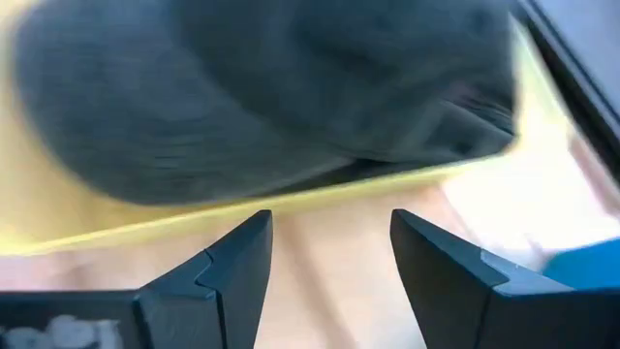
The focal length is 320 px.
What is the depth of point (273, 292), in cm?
17.1
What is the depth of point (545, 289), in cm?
5.8
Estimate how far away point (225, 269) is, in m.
0.065
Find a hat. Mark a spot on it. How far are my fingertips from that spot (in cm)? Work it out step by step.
Where the fingertips would meet: at (339, 228), depth ≈ 10.9 cm
Hat: at (203, 100), depth ≈ 13.2 cm
Forward = object depth - fingertip depth = 13.2 - 10.9 = 2.3 cm
Right of the fingertips ≈ -5.4 cm
Down from the fingertips ≈ -4.9 cm
Distance = sqrt(forward^2 + right^2 + down^2) = sqrt(2.3^2 + (-5.4)^2 + (-4.9)^2) = 7.6 cm
